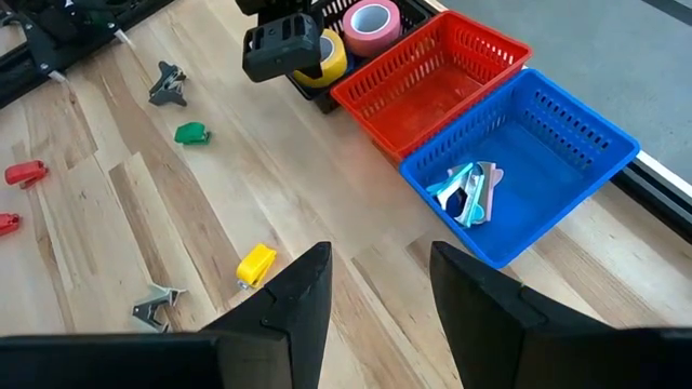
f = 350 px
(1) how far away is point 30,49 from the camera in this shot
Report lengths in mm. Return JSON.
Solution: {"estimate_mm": 516}
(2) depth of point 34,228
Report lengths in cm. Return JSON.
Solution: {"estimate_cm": 41.2}
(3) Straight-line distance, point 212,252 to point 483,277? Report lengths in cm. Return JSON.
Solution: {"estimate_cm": 33.4}
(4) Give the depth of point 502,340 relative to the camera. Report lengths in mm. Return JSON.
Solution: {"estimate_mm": 65}
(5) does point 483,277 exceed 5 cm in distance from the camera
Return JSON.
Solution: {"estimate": true}
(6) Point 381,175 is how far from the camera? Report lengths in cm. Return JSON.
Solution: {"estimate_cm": 36.0}
